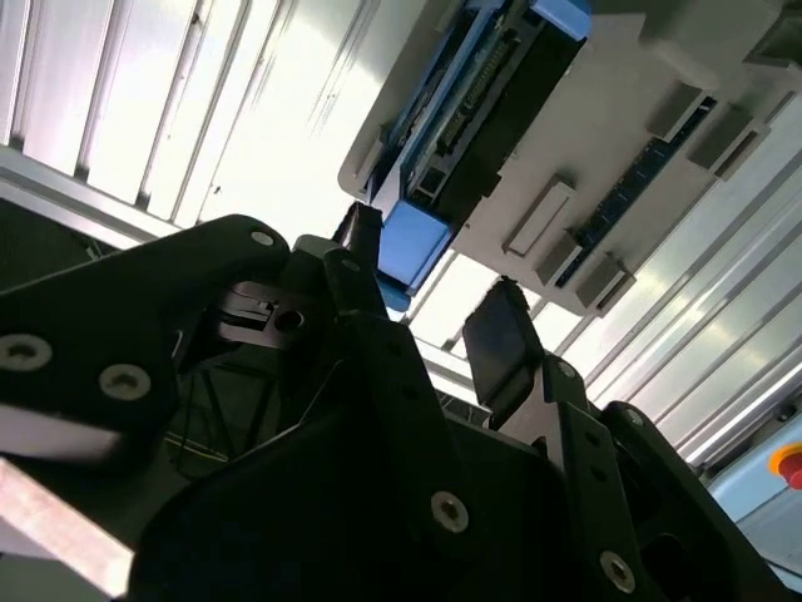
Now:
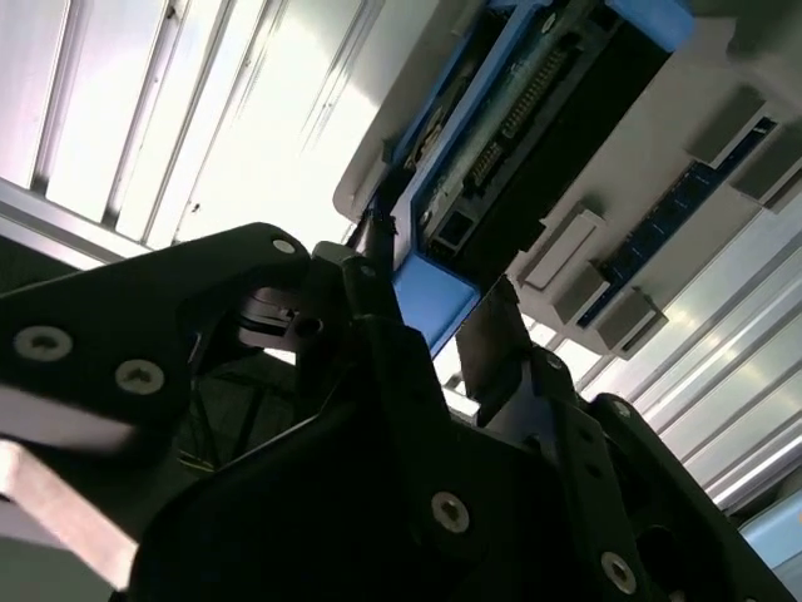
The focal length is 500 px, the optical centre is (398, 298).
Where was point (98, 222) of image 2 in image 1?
[132, 204]
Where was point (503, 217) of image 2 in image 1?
[467, 170]
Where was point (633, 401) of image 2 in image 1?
[613, 360]
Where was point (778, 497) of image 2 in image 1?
[748, 448]
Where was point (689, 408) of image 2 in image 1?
[664, 365]
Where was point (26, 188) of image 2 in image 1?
[71, 175]
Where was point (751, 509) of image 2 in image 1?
[723, 462]
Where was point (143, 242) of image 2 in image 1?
[171, 221]
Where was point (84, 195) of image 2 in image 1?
[120, 180]
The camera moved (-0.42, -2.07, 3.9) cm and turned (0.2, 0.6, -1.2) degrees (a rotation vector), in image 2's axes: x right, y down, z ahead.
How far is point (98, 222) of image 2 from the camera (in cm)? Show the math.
Same point in image 1: (132, 204)
Lens distortion: small
Corrected for the turn = (132, 204) rotated by (-0.2, -0.6, 1.2) degrees = (127, 200)
Disparity in x = 127 - 98 = 29 px
Pixels from centre = 127 - 398 = -271 px
Depth = (focal length × move right - pixels from centre × move ahead) / disparity = (500 × (-0.42) - (-271) × 3.9) / 29 = (-210 - (-1056.9)) / 29 = 846.9 / 29 = 29.2 cm
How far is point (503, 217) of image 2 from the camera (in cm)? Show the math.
Same point in image 1: (467, 170)
Lens distortion: small
Corrected for the turn = (467, 170) rotated by (-0.2, -0.6, 1.2) degrees = (464, 173)
Disparity in y = 173 - 217 = -44 px
Pixels from centre = 173 - 298 = -125 px
Depth = (focal length × move down - pixels from centre × move ahead) / disparity = (500 × (-2.07) - (-125) × 3.9) / (-44) = (-1035 - (-487.5)) / (-44) = -547.5 / (-44) = 12.4 cm
